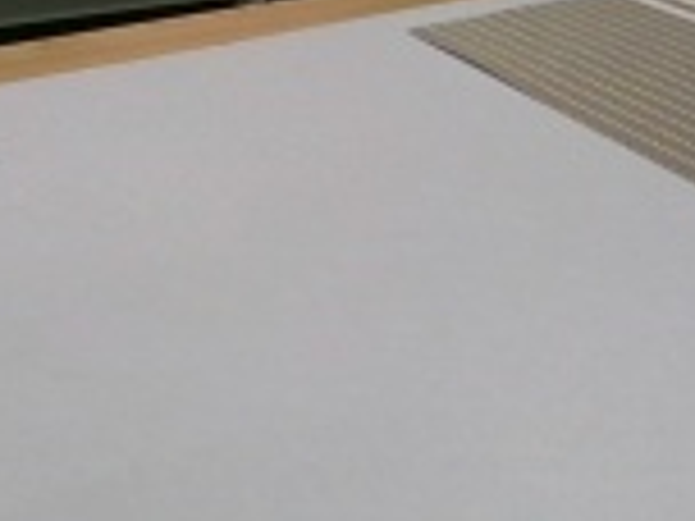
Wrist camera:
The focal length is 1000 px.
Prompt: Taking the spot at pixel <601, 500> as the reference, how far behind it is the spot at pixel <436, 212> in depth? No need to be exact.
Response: About 11 centimeters

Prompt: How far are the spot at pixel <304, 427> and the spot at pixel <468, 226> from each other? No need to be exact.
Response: About 13 centimeters

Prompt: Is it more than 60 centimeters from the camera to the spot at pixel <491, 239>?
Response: No

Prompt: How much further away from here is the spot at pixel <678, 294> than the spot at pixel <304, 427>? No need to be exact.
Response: About 7 centimeters

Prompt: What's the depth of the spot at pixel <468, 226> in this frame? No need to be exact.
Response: About 37 centimeters

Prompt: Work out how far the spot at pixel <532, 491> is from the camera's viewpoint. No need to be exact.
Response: About 26 centimeters

